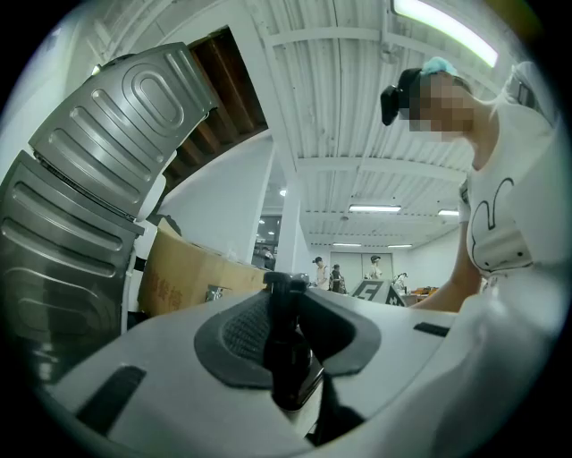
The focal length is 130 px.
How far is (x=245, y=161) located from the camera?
1551mm

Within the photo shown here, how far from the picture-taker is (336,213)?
3.709 m

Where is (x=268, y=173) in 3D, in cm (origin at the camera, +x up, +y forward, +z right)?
(57.2, 146.6, -17.3)

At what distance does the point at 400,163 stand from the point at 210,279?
2806 mm

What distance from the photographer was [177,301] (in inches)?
15.91

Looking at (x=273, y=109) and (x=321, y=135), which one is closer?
(x=273, y=109)

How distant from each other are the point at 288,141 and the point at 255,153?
45.5 cm

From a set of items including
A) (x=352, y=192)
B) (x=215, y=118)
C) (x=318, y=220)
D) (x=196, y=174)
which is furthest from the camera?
(x=318, y=220)

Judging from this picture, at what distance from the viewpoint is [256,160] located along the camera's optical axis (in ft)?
4.963

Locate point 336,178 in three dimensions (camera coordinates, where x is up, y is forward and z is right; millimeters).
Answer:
(903, 2468, 1033)

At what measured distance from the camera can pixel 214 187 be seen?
1492mm

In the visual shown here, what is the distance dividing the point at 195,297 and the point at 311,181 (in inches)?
105.17

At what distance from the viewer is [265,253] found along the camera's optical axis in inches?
61.58

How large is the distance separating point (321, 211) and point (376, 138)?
2448 millimetres

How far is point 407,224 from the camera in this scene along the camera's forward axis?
352.2 cm

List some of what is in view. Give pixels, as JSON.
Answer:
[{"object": "soap dispenser", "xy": [287, 353]}]

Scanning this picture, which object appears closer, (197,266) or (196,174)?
(197,266)

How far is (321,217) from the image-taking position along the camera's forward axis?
13.166ft
